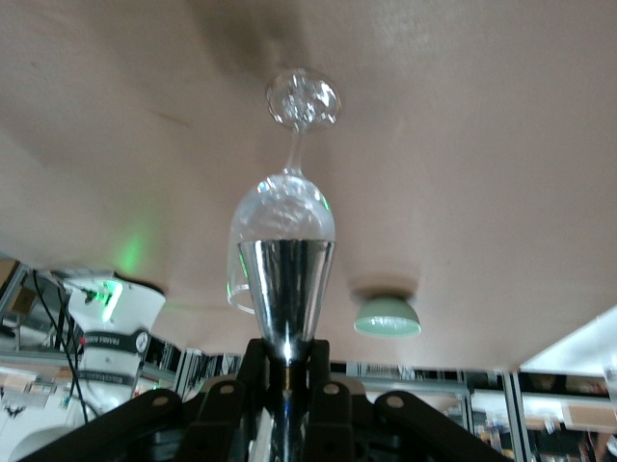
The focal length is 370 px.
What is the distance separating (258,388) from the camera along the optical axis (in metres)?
0.133

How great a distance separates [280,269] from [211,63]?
0.253 m

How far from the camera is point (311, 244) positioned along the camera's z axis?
0.448 feet

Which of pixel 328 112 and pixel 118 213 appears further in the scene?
pixel 118 213

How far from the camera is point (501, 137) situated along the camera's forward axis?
359 mm

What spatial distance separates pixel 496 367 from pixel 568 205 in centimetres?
95.9

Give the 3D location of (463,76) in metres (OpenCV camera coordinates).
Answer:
(0.125, -0.131, 0.307)

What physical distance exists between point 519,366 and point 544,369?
97 millimetres

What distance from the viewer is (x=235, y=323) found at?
1.046 meters

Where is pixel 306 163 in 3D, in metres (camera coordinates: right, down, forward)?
(-0.006, -0.081, 0.419)

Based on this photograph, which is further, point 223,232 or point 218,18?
point 223,232

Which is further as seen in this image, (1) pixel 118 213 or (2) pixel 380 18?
(1) pixel 118 213

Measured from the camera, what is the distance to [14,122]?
0.404 metres

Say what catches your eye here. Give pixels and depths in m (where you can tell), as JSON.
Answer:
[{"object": "glass", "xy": [281, 207]}, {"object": "cup", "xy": [286, 284], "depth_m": 0.137}]

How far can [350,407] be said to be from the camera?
0.109 m

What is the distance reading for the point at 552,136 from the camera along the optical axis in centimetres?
35.2

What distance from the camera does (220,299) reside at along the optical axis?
86.9cm

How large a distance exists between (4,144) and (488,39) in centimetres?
52.3
